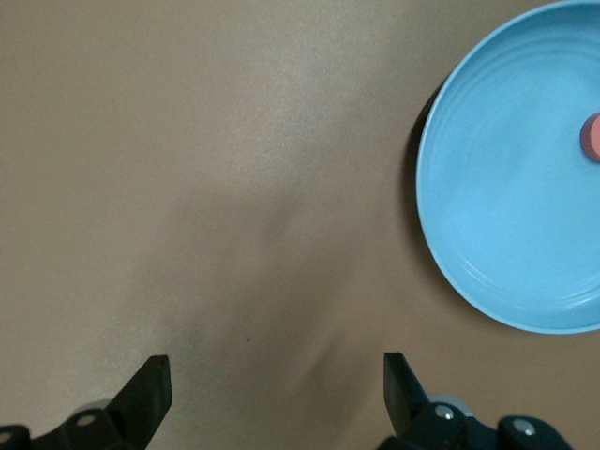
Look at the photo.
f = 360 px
Operator: how far is the blue plate near <509, 183> off the gripper centerline, left or right (inches)? Just the number. Use signs: + is right.
Robot: +5.8
Operator: Looking at the wrist camera feed, what's the up/down separation between the blue plate near <509, 183> and the gripper's pointing line (inches)? Just the number. Positive means down.
Robot: -3.1
Operator: how far ahead of the gripper tips is the blue plate near <509, 183> along its axis
In inches, please. Just the number.
Robot: 3.1
